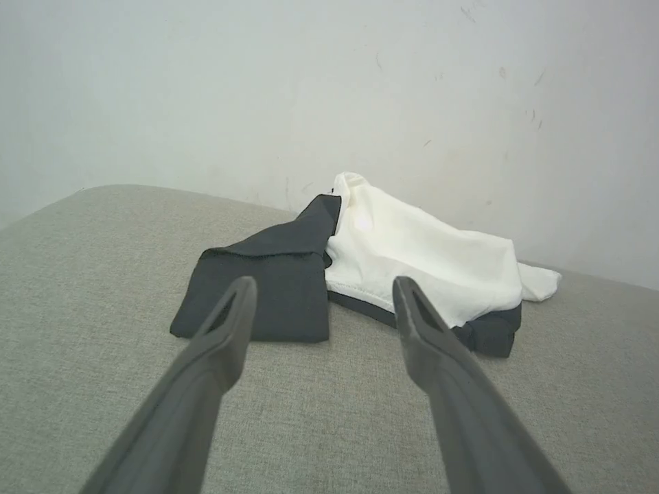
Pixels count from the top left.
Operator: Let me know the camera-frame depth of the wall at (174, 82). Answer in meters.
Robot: About 0.575 m.
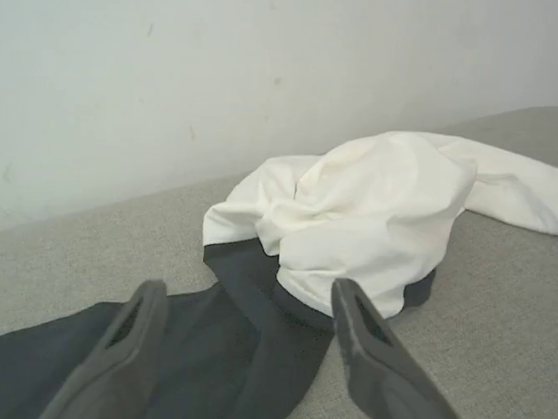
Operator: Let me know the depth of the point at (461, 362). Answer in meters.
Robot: About 0.244 m.
